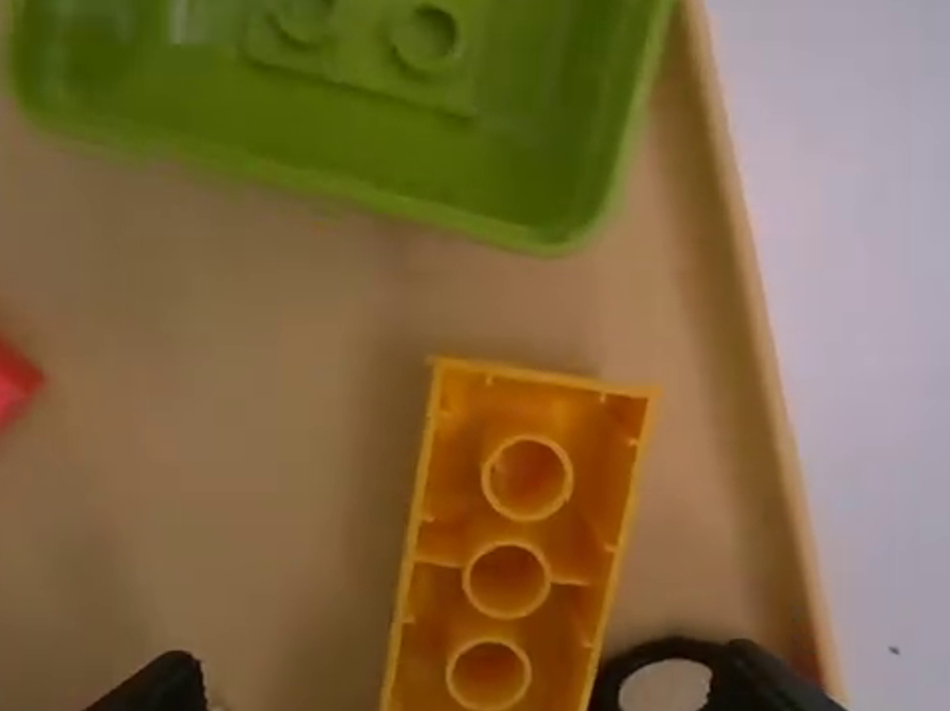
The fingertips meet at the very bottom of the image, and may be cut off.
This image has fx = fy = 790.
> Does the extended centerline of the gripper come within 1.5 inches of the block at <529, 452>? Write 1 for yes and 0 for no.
1
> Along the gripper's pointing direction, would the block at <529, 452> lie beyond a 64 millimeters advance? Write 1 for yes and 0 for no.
0
